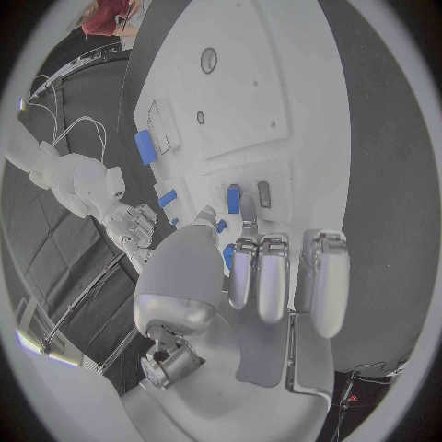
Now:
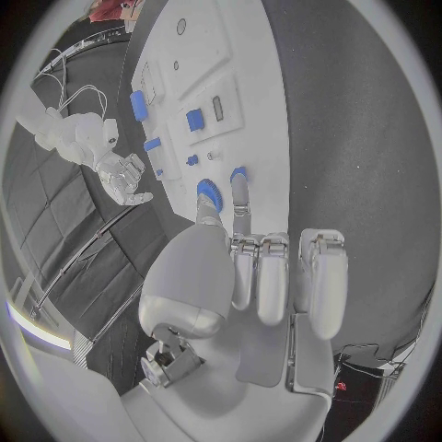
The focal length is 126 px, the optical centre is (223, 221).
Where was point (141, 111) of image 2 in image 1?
[149, 155]
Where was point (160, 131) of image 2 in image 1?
[176, 184]
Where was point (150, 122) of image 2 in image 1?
[160, 166]
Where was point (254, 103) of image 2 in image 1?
[310, 201]
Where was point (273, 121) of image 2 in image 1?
[326, 224]
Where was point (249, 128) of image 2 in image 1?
[298, 222]
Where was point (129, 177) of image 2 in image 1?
[142, 232]
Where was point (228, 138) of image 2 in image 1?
[271, 223]
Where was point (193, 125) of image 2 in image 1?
[233, 210]
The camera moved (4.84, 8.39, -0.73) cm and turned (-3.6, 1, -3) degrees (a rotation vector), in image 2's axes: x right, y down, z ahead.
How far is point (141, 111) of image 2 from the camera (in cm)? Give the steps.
Same point in image 1: (149, 155)
Lens distortion: too large to triangulate
Depth ~ 22.9 cm
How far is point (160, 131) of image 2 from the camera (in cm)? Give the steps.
Same point in image 1: (176, 184)
Lens distortion: too large to triangulate
Depth ~ 23.0 cm
